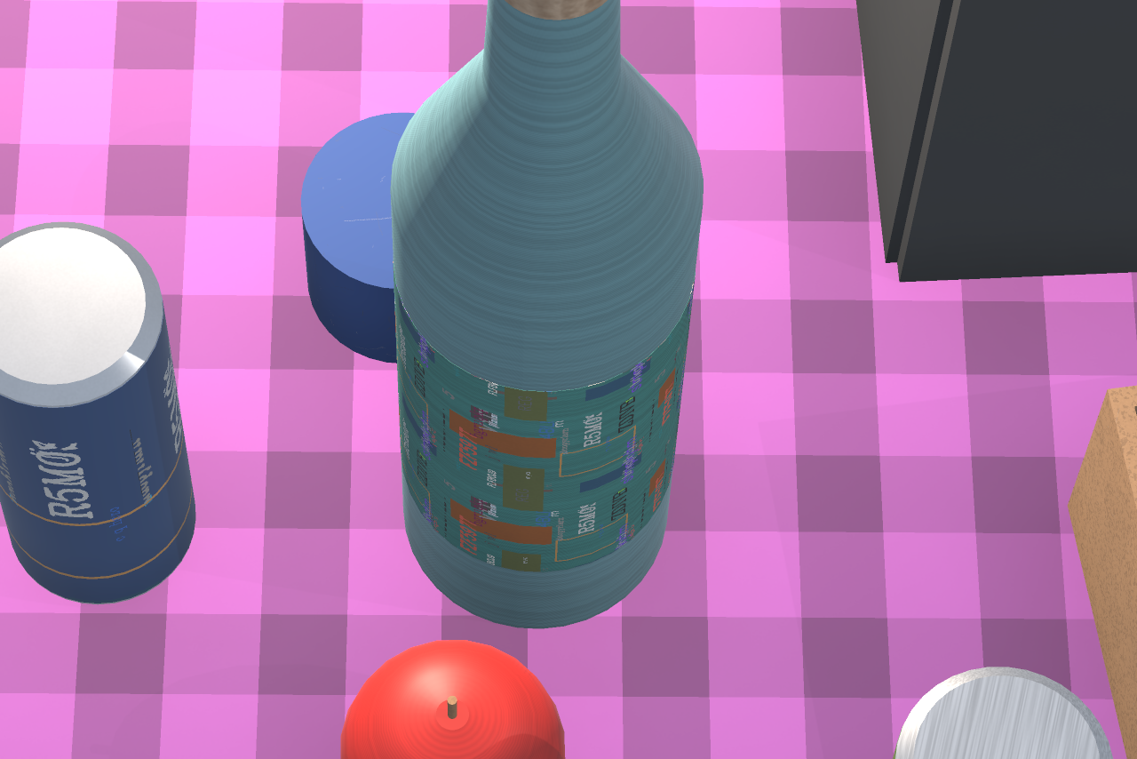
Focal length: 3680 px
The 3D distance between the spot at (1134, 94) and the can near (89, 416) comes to 29.8 cm.
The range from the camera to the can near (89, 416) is 93.3 cm.
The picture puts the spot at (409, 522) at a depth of 103.7 cm.
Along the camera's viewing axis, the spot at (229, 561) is 104.9 cm out.
